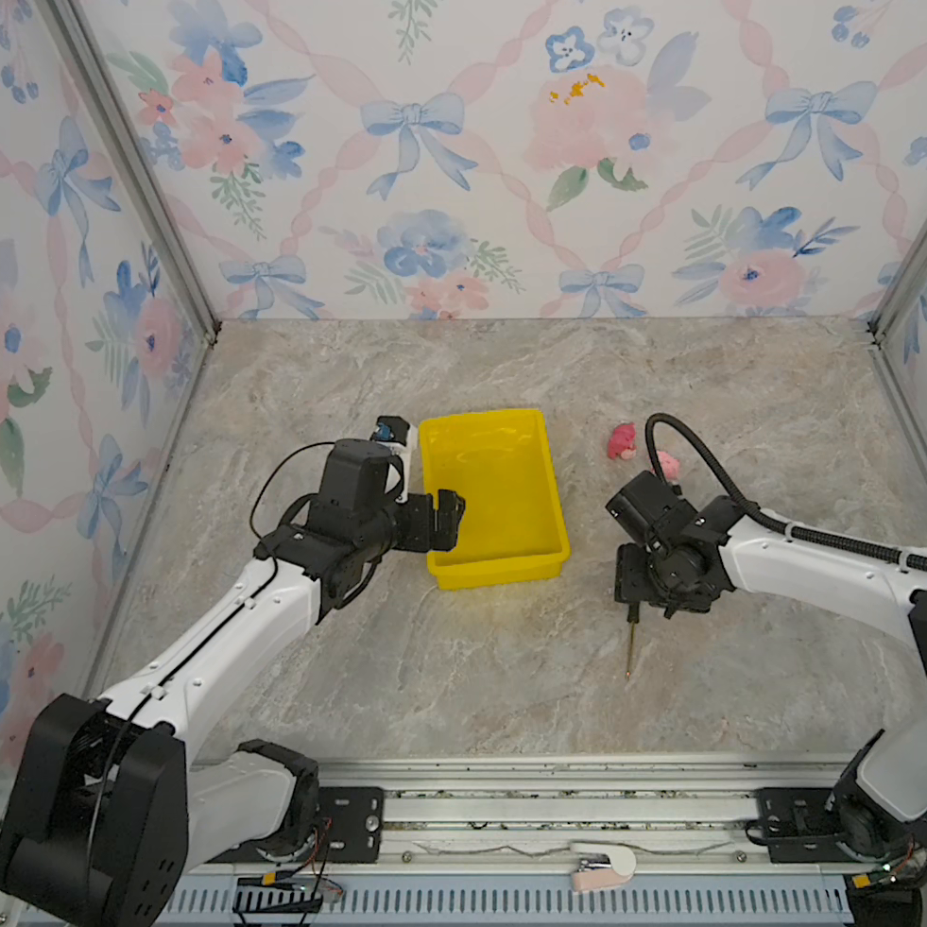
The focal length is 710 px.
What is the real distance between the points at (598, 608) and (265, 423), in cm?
57.5
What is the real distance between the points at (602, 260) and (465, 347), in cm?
27.0
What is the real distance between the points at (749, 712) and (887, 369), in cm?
67.4
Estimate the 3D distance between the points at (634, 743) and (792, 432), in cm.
53.0
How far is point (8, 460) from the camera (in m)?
0.754
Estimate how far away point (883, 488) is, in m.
1.025
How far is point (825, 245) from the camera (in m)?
1.134
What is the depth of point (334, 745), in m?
0.810
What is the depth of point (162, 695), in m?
0.451
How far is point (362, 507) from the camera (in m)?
0.674
